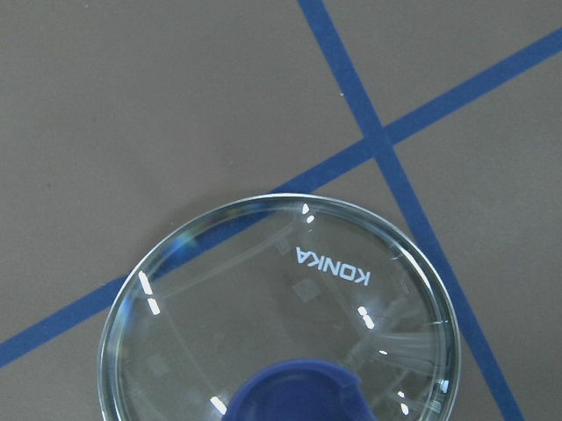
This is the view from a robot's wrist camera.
Operator: the depth at the spot at pixel x=82, y=394 in m?
Robot: approximately 0.214 m
Operator: Estimate the distance that separates the spot at pixel x=72, y=222 and the spot at pixel x=82, y=394. (in m)
Robot: approximately 0.092 m
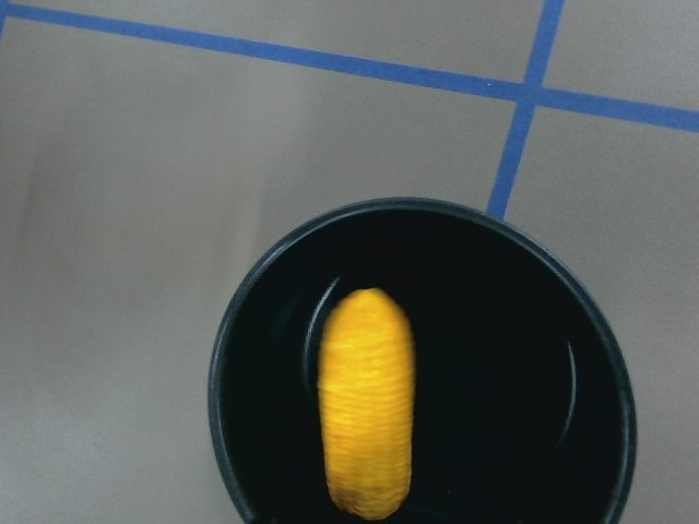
Operator: the depth at the spot at pixel x=294, y=174 in m?
Robot: approximately 0.315 m
Operator: Estimate the distance that separates the spot at pixel x=294, y=174 and the spot at pixel x=163, y=496. (in m)
Robot: approximately 0.233 m
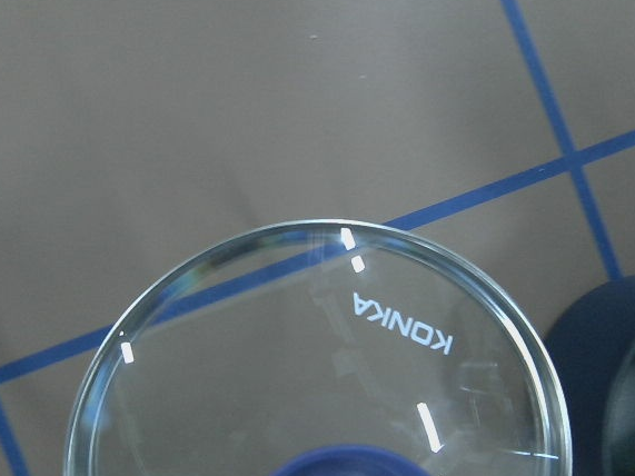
Operator: the depth at the spot at pixel x=493, y=29 in m?
Robot: approximately 0.344 m
Operator: Estimate the distance that separates the spot at pixel x=3, y=384 and the spot at pixel x=373, y=43. (in m)
Robot: approximately 0.317 m
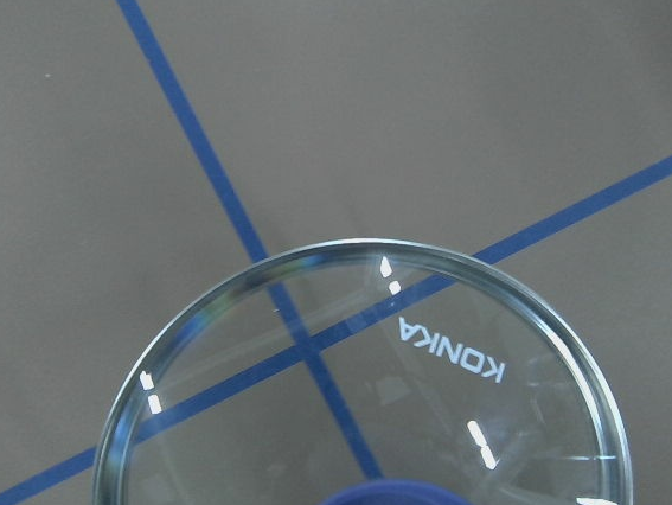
Operator: the depth at the spot at pixel x=181, y=18 in m?
Robot: approximately 0.319 m
Operator: Estimate the distance that separates the spot at pixel x=181, y=18 and the spot at pixel x=256, y=81. (in m)
Robot: approximately 0.056 m
